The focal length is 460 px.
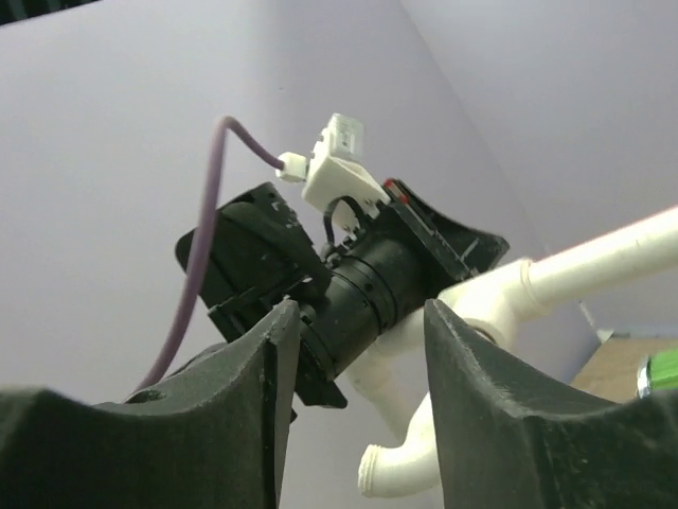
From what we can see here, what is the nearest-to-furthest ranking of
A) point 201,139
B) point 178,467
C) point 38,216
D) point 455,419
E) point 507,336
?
point 178,467 < point 455,419 < point 507,336 < point 38,216 < point 201,139

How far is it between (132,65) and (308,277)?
0.53m

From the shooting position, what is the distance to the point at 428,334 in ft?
0.44

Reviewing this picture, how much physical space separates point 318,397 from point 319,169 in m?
0.15

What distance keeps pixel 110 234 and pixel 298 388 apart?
42.7 cm

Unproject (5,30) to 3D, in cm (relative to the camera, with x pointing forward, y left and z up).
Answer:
(59.3, 41.0, 27.6)

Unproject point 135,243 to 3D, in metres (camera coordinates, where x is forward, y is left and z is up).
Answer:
(0.604, 0.260, 0.014)

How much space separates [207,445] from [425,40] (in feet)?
2.89

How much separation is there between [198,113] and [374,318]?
493 millimetres

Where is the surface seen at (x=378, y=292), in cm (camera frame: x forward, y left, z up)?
(28.8, -2.5, -2.4)

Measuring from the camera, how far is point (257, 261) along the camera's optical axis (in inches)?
10.29

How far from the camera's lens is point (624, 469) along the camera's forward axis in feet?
0.13

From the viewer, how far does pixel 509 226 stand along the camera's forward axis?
839 mm

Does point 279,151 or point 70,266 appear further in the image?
point 279,151

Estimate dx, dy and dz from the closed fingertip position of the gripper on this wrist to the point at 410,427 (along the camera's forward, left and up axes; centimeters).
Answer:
(5.1, -2.4, -5.9)

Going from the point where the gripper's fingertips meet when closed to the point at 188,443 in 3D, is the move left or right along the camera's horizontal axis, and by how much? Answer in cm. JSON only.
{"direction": "left", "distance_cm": 2.7}

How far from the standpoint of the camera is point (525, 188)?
2.700 feet

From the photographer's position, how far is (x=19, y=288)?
0.55m

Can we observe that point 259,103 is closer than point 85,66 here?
No

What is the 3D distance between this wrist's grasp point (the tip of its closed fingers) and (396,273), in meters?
0.15

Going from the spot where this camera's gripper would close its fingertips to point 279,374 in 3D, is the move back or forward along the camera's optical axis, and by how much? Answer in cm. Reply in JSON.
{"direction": "back", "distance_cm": 3.6}

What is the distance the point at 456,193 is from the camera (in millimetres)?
805

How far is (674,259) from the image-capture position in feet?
0.65

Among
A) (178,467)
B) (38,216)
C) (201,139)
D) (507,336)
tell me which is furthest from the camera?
(201,139)

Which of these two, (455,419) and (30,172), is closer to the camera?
(455,419)

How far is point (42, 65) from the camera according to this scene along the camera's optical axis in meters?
0.60

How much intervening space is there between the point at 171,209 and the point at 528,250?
0.62 meters
